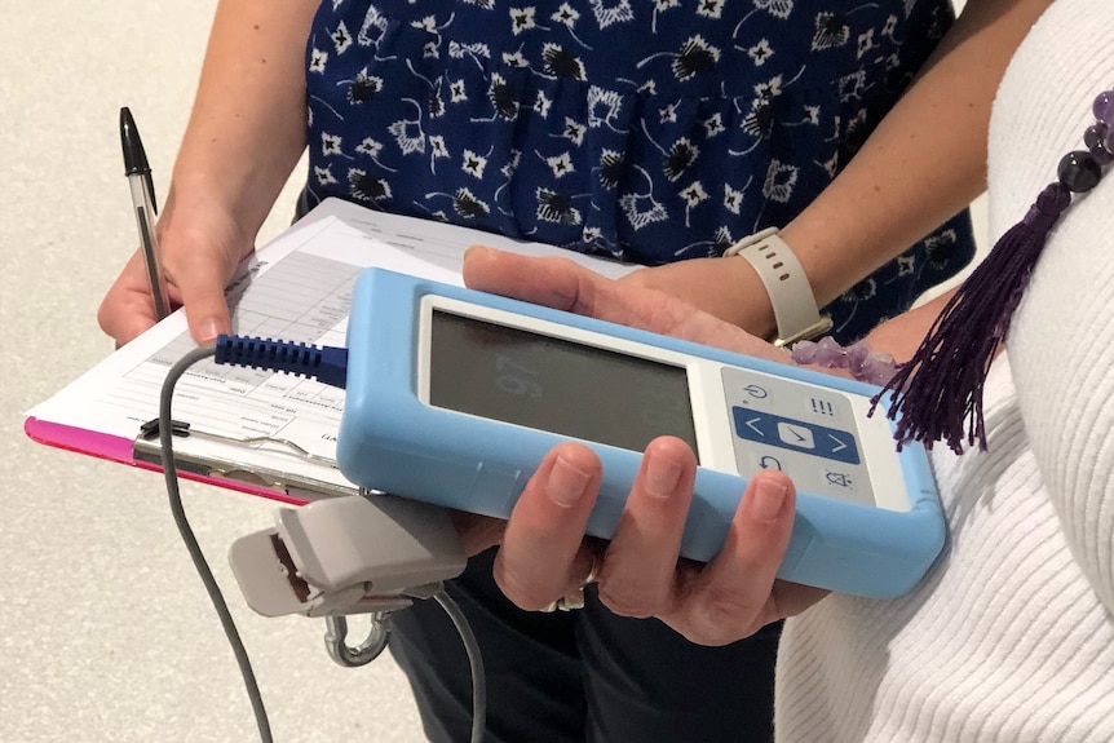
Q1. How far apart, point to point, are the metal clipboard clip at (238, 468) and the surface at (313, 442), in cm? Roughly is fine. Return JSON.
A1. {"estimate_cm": 3}

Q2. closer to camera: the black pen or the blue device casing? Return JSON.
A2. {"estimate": "blue device casing"}

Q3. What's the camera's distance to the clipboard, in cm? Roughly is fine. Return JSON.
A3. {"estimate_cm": 58}

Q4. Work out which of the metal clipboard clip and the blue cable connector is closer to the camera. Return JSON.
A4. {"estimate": "blue cable connector"}

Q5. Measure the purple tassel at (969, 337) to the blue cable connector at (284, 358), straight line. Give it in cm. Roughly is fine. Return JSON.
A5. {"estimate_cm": 20}

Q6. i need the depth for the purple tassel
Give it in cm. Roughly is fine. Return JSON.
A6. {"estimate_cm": 43}

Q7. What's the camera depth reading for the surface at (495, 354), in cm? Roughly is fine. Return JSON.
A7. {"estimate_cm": 48}

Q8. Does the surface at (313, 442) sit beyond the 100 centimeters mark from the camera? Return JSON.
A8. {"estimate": false}

